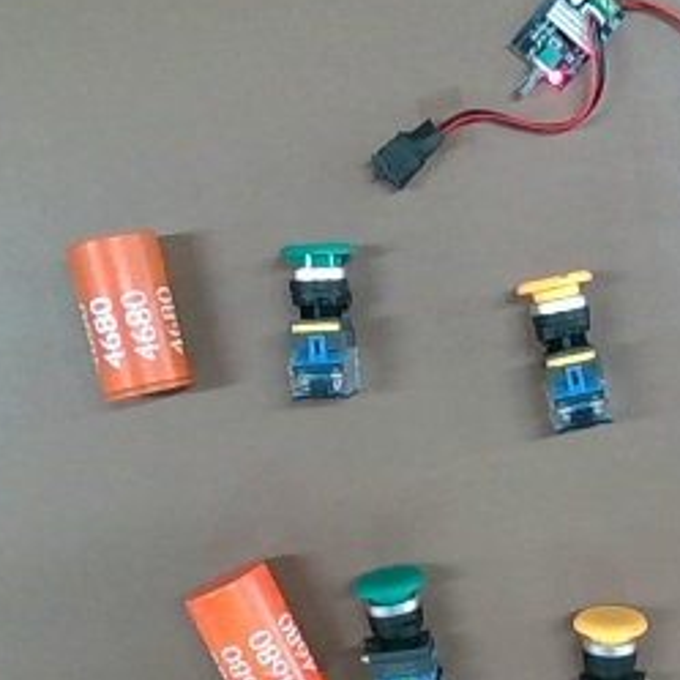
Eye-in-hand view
**The orange cylinder at pixel (126, 301): how wide?**
Best guess: 45mm.

**What length does the orange cylinder at pixel (126, 301) have?**
Roughly 79mm.

